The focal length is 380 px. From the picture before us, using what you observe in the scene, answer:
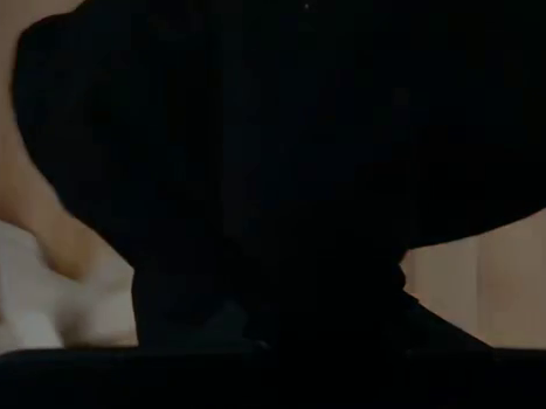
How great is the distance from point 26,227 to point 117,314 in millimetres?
119

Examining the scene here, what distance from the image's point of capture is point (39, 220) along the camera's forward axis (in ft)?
1.101

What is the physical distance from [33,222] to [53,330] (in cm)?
10.3

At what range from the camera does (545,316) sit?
0.269m

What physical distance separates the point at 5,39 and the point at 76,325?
26.2 cm

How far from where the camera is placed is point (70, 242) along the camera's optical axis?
33.0 centimetres

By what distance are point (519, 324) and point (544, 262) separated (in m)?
0.049

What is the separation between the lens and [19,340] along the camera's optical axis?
30.6 centimetres

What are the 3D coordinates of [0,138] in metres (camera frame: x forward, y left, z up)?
(0.343, 0.245, 0.059)

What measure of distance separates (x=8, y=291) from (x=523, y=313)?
0.405 metres

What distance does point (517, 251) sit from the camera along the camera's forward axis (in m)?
0.273

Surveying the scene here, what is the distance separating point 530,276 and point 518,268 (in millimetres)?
10

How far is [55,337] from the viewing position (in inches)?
11.34

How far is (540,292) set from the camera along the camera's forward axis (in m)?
0.270

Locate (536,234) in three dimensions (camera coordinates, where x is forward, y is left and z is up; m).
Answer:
(0.271, -0.194, -0.022)

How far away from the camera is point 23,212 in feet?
1.109

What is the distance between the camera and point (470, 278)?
0.915 feet

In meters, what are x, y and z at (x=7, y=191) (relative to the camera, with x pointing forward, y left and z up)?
(0.341, 0.237, 0.012)
